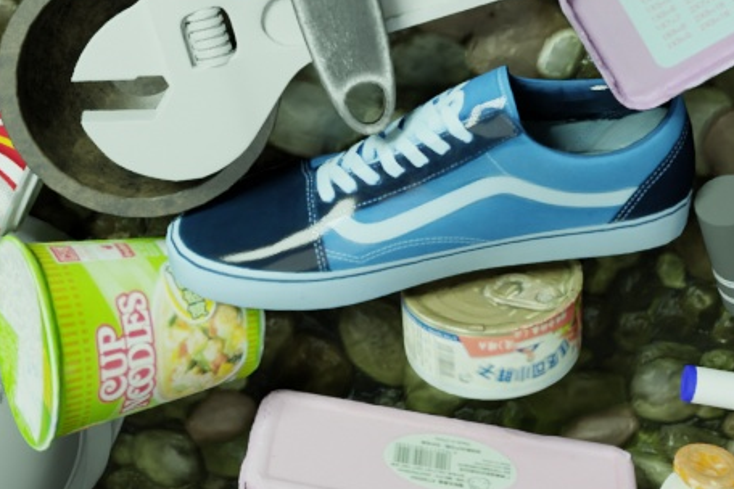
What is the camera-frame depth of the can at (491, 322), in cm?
69.8
